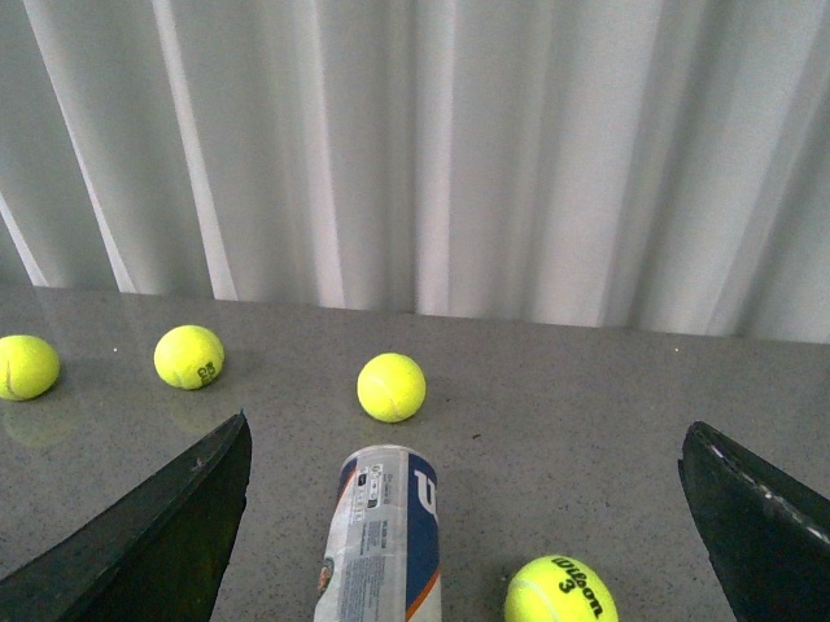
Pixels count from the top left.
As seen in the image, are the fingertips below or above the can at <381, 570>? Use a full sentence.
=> The fingertips appear above the can at <381, 570> in the image.
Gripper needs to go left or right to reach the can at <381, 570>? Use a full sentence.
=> In the photo, the can at <381, 570> is found to the left of the gripper.
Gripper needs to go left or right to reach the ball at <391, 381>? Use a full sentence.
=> In the photo, the ball at <391, 381> is found to the left of the gripper.
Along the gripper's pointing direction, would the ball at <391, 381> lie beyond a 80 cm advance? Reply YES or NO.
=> NO.
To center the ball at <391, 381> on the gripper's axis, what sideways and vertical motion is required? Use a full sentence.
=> To line the gripper up with the ball at <391, 381> in its own frame, it should move 1.3 in left and 9.3 in down.
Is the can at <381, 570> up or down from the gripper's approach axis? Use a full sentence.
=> To aim directly at the can at <381, 570>, the end effector must shift, in its own frame, down.
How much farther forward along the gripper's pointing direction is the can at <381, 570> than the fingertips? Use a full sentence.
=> The along-axis distance from the fingertips to the can at <381, 570> works out to 4.6 in.
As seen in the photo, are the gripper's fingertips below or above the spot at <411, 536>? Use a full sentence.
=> In the photo, the gripper's fingertips are above the spot at <411, 536>.
